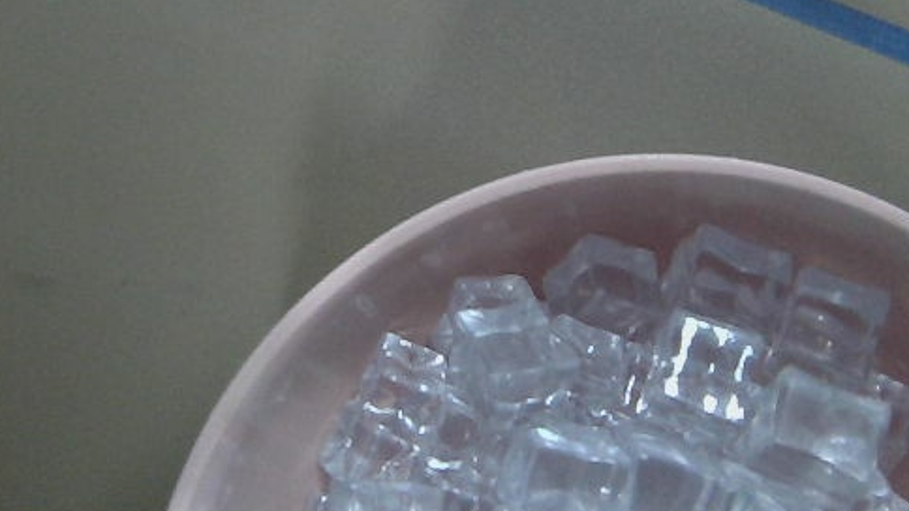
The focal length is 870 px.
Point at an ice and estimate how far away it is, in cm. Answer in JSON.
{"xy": [607, 280], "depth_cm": 22.0}
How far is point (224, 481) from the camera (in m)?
0.179
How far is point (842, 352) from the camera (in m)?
0.206
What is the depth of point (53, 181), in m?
0.273
